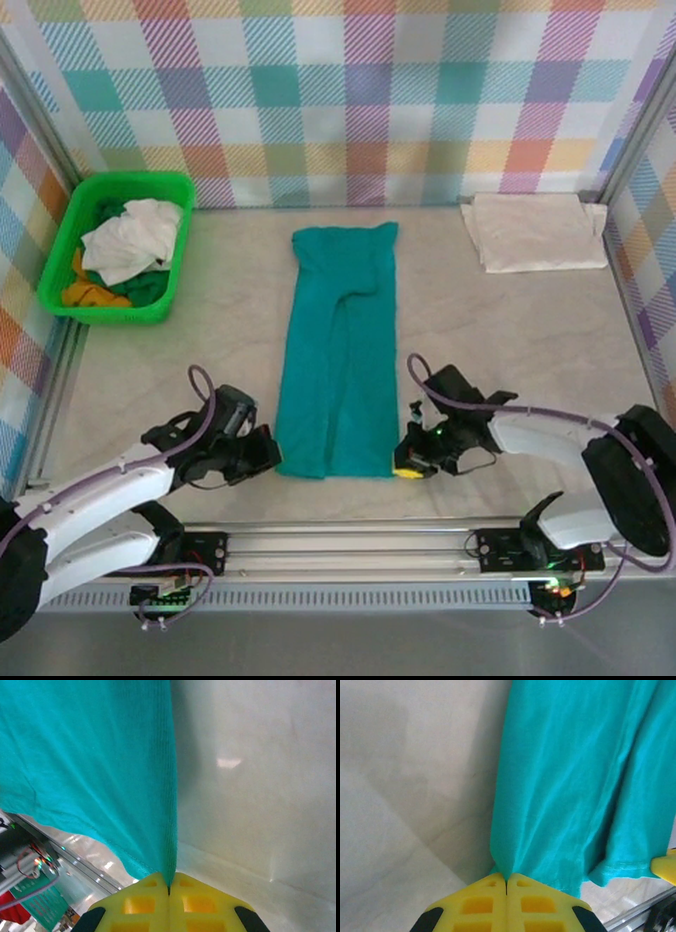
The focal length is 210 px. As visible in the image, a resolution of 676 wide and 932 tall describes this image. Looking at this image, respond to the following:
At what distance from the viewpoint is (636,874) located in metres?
0.20

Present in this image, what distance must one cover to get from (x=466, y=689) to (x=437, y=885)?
8.5cm

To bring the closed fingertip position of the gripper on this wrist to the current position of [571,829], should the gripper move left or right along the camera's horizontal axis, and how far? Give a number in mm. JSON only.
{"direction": "right", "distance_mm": 42}

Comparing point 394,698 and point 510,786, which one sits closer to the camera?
point 394,698

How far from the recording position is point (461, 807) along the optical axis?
0.299 feet

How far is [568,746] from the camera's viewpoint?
108 millimetres

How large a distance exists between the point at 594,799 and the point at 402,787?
0.12 metres

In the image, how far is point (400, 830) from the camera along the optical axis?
0.08 m

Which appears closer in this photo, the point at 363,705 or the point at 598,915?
the point at 363,705

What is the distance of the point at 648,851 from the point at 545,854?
5.68 inches

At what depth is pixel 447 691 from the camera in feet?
0.24

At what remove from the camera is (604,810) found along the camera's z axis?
15.1 centimetres

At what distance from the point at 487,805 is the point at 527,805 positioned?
1.9 cm

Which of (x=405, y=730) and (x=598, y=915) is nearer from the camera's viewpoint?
(x=405, y=730)

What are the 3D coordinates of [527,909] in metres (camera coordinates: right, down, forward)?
(0.008, 0.036, 0.071)

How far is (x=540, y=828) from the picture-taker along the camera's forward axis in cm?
11.5

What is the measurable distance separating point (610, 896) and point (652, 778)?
12.7 cm

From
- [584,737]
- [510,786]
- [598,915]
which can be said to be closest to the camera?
[510,786]

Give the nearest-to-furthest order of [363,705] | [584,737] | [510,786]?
[363,705] → [510,786] → [584,737]

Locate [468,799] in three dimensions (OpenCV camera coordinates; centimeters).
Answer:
(-1.6, -0.3, 9.2)

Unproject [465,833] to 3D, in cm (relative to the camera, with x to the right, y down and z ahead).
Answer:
(-1.8, 1.3, 9.6)

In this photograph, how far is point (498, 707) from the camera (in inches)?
3.43

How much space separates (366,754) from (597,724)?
0.12 metres

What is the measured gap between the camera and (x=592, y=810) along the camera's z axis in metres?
0.14

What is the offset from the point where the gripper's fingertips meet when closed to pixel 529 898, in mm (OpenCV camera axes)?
(8, -4, -23)

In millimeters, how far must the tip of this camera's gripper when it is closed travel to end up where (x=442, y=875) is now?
30

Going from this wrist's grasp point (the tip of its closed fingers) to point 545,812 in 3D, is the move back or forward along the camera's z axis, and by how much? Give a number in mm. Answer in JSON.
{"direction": "forward", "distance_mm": 21}
